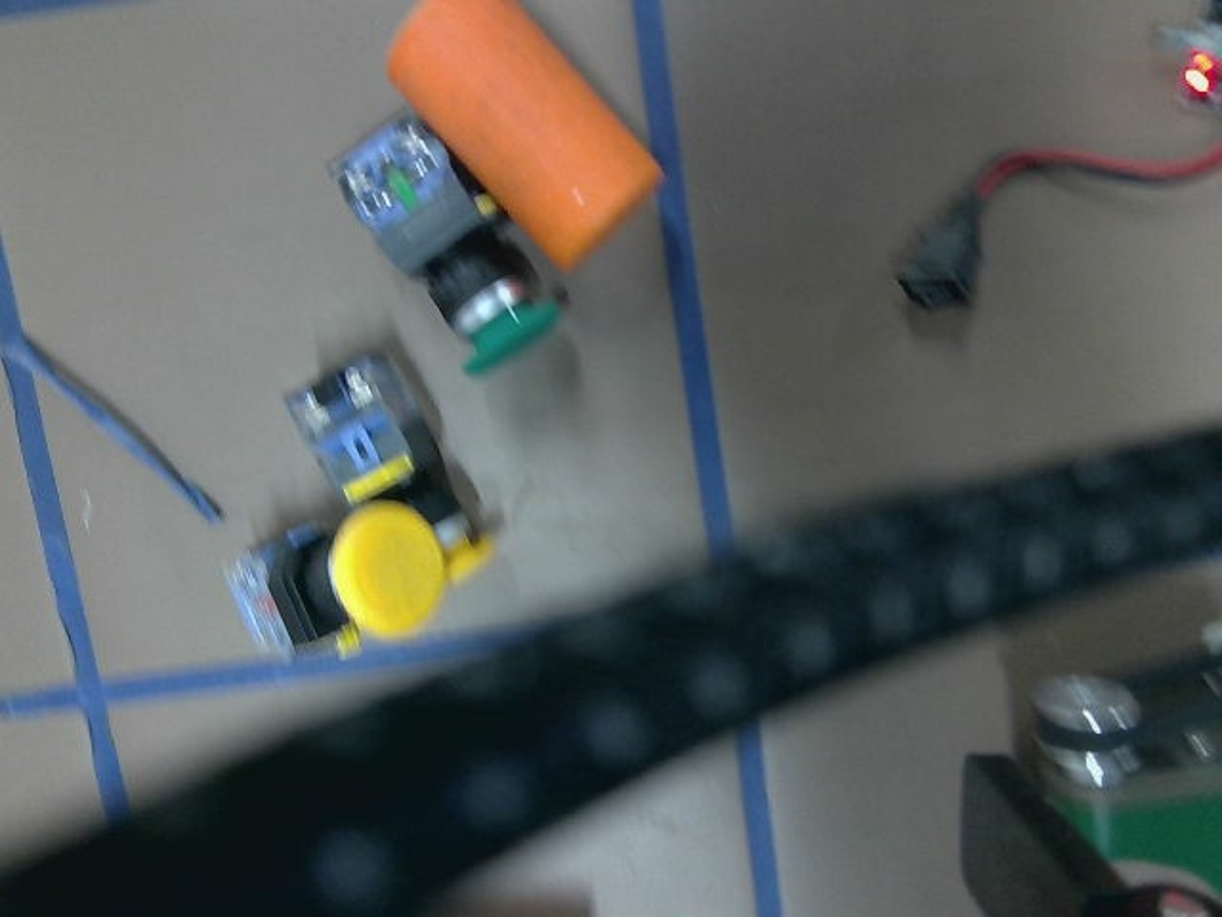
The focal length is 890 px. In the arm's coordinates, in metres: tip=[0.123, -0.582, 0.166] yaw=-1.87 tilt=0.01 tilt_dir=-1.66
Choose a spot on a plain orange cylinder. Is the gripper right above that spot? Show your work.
Plain orange cylinder: at (472, 65)
Going straight down, the gripper lands at: (647, 569)
Error right in the image ≈ -0.051 m
Error up in the image ≈ 0.165 m
Image right, in the arm's axes = (cos(yaw), sin(yaw)) = (cos(-1.87), sin(-1.87)) = (-0.295, -0.956)
Image up, in the arm's axes = (-sin(yaw), cos(yaw)) = (0.956, -0.295)
Move = error right · image right + error up · image up = -0.051 · (-0.295, -0.956) + 0.165 · (0.956, -0.295) = (0.173, 0.000) m
New position = tip + move = (0.123, -0.582) + (0.173, 0.000) = (0.296, -0.582) m
Distance to move = √(0.173² + 0.000²) = 0.173 m
Lined up (within 0.02 m)? 0.173 ≥ 0.02, so no
